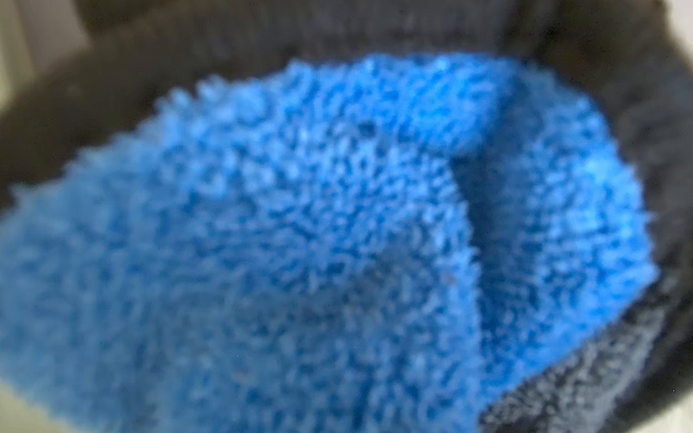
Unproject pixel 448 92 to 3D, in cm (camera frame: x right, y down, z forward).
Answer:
(1.5, -1.6, 5.5)

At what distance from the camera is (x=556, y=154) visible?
0.05 m

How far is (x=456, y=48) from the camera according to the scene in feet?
0.18

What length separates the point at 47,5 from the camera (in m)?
0.07

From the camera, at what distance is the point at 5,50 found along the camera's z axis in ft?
0.24

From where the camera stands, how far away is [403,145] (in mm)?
56

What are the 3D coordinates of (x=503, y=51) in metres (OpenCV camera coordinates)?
(0.022, -0.021, 0.054)

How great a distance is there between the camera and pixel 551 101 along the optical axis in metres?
0.05

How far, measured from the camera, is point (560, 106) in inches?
2.08

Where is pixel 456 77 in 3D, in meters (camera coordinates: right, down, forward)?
(0.016, -0.018, 0.054)

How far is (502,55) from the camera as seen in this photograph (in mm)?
54

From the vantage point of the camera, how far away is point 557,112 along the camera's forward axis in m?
0.05
